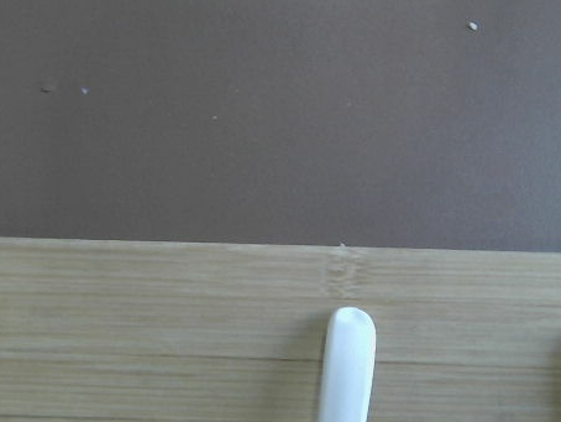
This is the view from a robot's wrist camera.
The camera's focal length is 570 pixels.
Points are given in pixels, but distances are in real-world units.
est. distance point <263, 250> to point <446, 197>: 8.1 cm.
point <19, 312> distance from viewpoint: 20.7 cm.
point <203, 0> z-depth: 24.6 cm.
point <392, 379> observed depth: 20.8 cm.
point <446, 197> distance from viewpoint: 23.7 cm.
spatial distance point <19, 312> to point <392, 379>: 13.8 cm.
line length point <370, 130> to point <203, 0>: 9.1 cm.
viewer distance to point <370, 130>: 24.0 cm.
